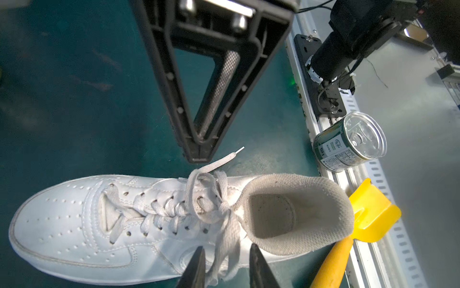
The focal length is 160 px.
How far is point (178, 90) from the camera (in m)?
0.08
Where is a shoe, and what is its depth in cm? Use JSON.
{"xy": [103, 229], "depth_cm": 12.5}
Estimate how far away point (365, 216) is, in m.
0.25
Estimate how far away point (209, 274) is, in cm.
10.8
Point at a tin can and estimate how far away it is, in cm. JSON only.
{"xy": [352, 142], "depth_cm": 22.8}
